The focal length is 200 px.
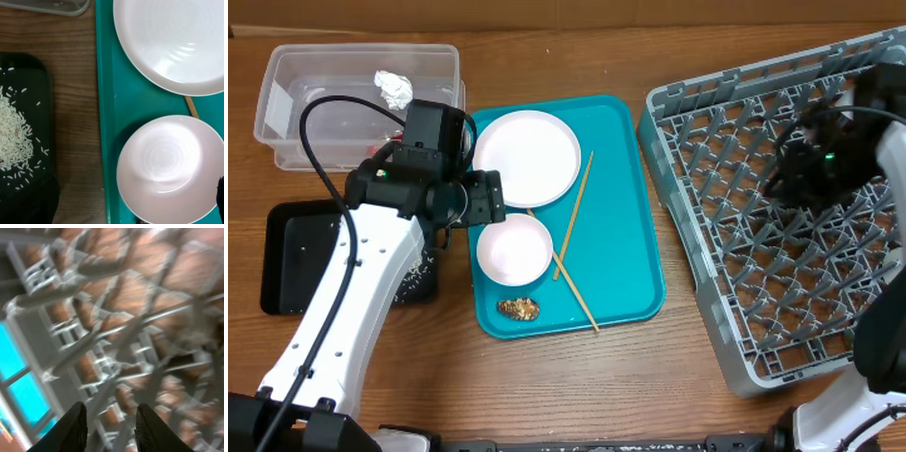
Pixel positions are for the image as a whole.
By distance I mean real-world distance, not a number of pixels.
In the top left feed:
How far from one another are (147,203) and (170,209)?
2.9 centimetres

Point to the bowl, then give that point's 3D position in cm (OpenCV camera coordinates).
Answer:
(170, 164), at (7.2, 6.5, 24.2)

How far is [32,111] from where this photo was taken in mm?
245

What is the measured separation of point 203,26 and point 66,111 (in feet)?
0.627

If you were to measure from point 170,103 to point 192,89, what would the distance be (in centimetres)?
3.1

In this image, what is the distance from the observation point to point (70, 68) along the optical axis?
0.243 metres

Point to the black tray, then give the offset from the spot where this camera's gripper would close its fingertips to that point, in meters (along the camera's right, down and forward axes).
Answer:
(40,81), offset (-0.092, -0.068, 0.147)

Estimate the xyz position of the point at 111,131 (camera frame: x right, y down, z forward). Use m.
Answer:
(0.000, 0.022, 0.242)

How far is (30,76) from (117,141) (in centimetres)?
12.4

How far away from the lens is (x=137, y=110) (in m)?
0.244

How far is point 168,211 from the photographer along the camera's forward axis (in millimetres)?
226

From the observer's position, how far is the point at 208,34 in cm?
23.0

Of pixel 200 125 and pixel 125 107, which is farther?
pixel 125 107

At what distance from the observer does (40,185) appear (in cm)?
8.4

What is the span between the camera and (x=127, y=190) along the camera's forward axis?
0.716ft

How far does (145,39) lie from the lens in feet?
0.755

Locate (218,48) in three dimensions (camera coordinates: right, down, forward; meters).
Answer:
(0.129, -0.078, 0.230)

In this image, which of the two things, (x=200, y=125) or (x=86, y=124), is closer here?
(x=200, y=125)

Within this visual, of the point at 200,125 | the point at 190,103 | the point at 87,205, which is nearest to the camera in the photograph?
the point at 200,125
